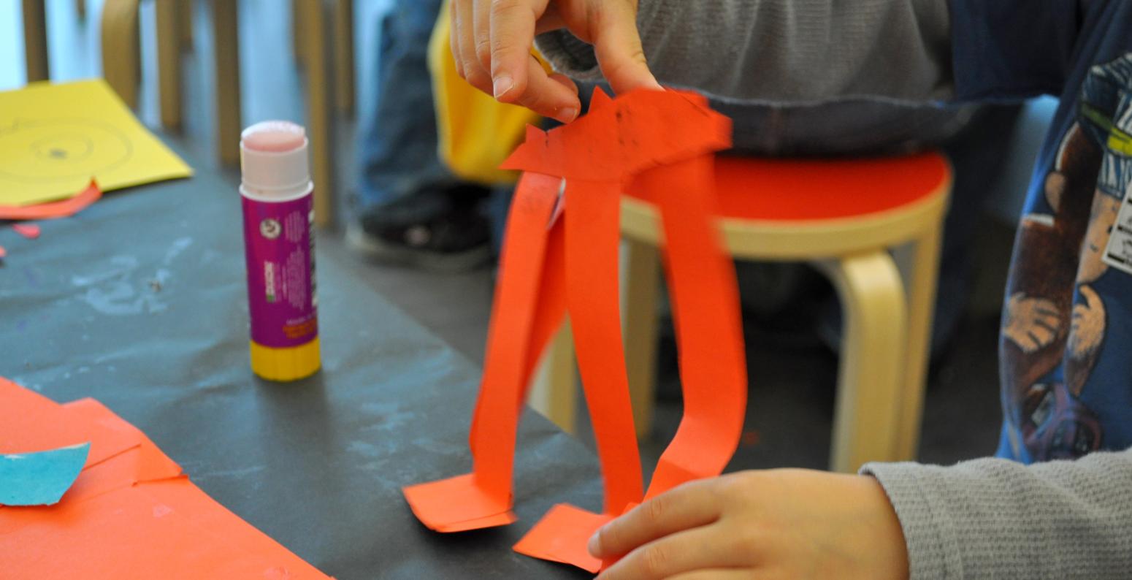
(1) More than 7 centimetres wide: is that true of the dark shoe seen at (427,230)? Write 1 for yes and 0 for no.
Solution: 1
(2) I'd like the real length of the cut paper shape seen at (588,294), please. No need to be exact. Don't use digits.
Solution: Twenty-one centimetres
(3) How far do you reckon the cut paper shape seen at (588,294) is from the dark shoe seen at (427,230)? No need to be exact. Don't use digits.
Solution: One hundred thirty-four centimetres
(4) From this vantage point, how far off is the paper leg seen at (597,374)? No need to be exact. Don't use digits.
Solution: Seventy-seven centimetres
